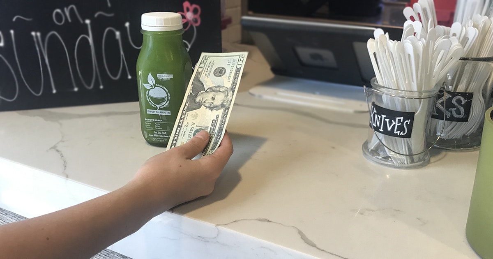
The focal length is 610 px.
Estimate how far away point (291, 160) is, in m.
0.774
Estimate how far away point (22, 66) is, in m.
0.900
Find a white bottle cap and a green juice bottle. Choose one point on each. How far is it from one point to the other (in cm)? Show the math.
White bottle cap: pixel (161, 21), depth ≈ 72.9 cm
Green juice bottle: pixel (161, 75), depth ≈ 75.7 cm
Offset in the image plane ≈ 6.1 cm
Depth offset = 75.7 - 72.9 = 2.8 cm
Total distance = sqrt(offset in the image plane^2 + depth offset^2) = sqrt(6.1^2 + 2.8^2) = 6.7 cm
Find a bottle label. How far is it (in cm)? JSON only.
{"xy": [157, 105], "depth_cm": 77.6}
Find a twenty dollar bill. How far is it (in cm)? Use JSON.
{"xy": [209, 99], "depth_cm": 75.6}
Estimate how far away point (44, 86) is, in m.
0.924
